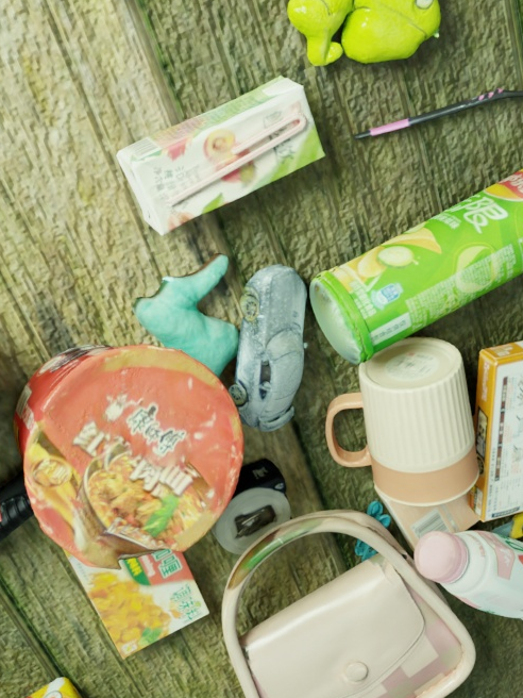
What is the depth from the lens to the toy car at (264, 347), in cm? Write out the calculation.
Edge pixels: (281, 264), (260, 430)
Real size parallel to the image plane ≈ 11.9 cm
Size in pixels = √((281 - 260)² + (430 - 264)²) = 167 px
Focal length ≈ 980 px
Depth = focal length × real size / size in pixels = 980 × 11.9 / 167 = 69.8 cm
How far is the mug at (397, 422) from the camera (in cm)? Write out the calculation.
Edge pixels: (410, 338), (410, 506)
Real size parallel to the image plane ≈ 13.0 cm
Size in pixels = 506 - 338 = 168 px
Depth = focal length × real size / size in pixels = 980 × 13.0 / 168 = 75.8 cm
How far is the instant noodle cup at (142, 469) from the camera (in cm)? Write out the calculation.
Edge pixels: (19, 450), (243, 450)
Real size parallel to the image plane ≈ 14.4 cm
Size in pixels = 243 - 19 = 224 px
Depth = focal length × real size / size in pixels = 980 × 14.4 / 224 = 63.0 cm
